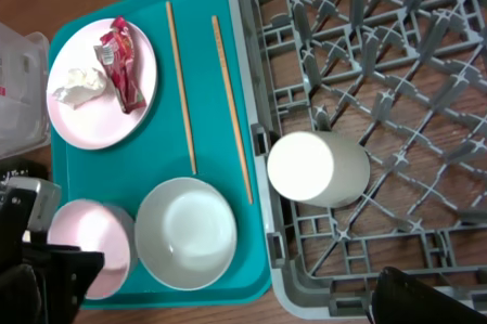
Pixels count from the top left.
From which side should air be blown at the plate near [100, 120] to move it toward the photo's middle, left or right?
left
Sweeping right in the camera image, does the gripper travel toward or away from the cup?
toward
After mirroring the image left-to-right, is the cup on the right or left side?
left
